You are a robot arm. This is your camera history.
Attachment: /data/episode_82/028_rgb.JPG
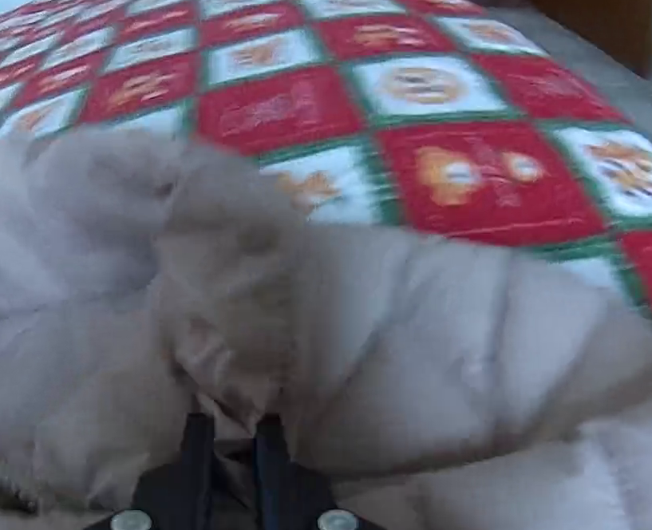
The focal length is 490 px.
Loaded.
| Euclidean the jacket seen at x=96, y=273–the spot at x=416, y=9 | 0.38 m |
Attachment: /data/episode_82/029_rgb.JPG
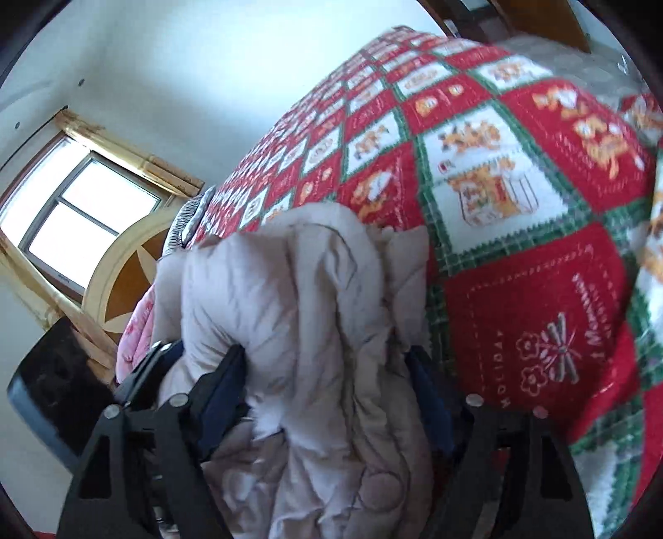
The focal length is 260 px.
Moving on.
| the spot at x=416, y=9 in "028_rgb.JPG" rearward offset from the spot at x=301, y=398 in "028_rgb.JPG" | 0.28 m |
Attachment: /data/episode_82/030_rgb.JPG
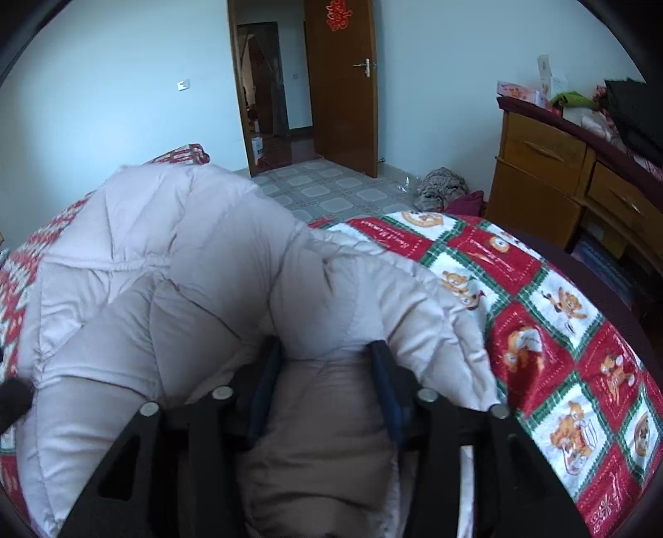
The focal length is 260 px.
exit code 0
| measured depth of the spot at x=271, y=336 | 0.12 m |
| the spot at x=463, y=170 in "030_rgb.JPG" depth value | 1.28 m |
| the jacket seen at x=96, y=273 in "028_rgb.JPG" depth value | 0.17 m |
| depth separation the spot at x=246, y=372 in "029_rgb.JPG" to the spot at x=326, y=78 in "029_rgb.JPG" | 0.71 m |
